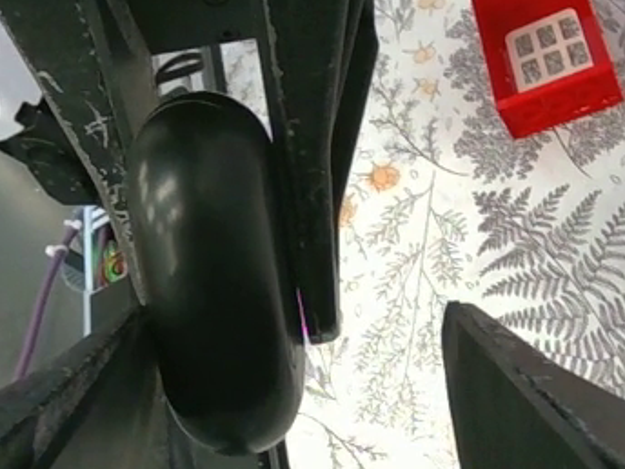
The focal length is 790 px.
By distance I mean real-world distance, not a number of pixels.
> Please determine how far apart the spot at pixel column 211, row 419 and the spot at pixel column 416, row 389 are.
29.6 cm
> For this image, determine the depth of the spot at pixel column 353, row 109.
18.4 cm
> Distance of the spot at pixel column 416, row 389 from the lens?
42.1 cm
